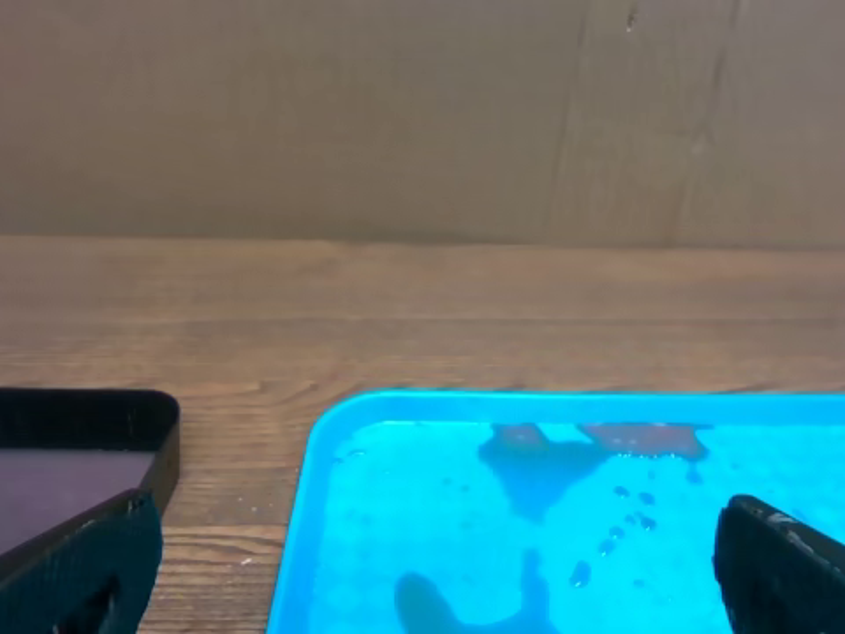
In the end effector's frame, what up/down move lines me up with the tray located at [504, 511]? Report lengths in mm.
Down by 152 millimetres
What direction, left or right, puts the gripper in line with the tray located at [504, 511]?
Right
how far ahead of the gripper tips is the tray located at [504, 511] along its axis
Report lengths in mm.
156 millimetres
